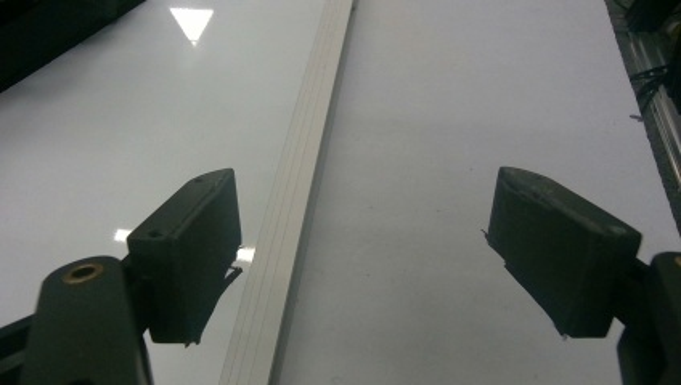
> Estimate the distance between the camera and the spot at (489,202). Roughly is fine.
About 15 centimetres.
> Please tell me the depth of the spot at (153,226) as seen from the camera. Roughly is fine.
About 7 centimetres.
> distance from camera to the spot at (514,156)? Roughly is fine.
About 16 centimetres.
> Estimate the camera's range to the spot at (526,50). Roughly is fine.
About 19 centimetres.
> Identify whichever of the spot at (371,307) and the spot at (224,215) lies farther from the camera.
The spot at (371,307).
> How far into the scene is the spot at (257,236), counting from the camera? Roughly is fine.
About 15 centimetres.
